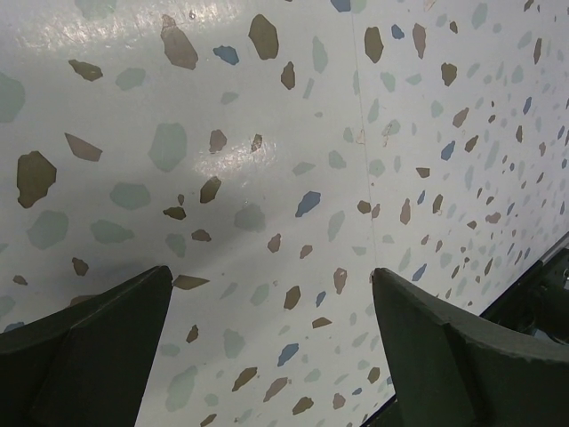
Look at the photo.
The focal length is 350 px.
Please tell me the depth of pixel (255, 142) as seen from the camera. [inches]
6.7 inches
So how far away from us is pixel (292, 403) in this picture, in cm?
24.7 centimeters
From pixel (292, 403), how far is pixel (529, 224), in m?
0.342 meters
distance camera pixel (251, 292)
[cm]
19.6 centimeters
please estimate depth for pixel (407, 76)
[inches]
8.5 inches
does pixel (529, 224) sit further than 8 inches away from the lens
yes
